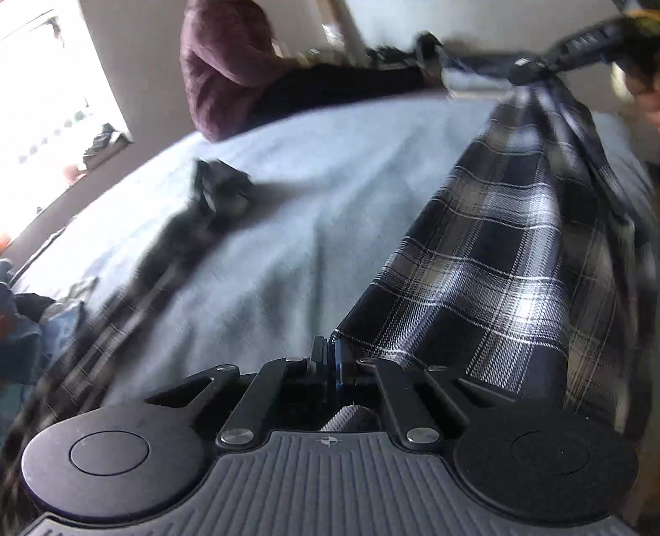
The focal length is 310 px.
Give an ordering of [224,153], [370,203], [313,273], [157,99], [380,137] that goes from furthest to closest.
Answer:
[157,99]
[224,153]
[380,137]
[370,203]
[313,273]

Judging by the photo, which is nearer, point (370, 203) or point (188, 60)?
point (370, 203)

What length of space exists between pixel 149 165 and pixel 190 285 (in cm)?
114.3

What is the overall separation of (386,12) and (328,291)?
185.2 centimetres

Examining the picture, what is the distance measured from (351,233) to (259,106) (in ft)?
2.438

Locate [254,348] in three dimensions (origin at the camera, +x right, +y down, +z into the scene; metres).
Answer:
(-0.051, 0.055, 0.206)

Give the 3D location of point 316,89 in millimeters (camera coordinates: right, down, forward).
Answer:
(-38, -495, 770)

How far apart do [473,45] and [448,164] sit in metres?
1.463

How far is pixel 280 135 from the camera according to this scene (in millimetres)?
648

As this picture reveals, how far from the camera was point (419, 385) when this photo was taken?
87 mm

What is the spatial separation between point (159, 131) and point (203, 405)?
7.485 ft

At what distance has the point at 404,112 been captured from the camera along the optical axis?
519 mm

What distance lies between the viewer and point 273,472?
50 mm

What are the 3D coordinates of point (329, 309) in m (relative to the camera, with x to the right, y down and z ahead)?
(0.000, 0.028, 0.213)

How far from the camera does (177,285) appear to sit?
30.0cm

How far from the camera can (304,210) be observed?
33.2 cm

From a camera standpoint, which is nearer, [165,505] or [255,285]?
[165,505]

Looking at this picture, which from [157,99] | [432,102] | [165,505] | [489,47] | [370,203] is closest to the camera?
[165,505]

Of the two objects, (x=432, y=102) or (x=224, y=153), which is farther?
(x=224, y=153)

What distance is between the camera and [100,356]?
0.789 ft

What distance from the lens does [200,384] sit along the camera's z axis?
8.2cm

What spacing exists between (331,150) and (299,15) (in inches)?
73.30

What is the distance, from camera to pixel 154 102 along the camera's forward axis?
168.5cm
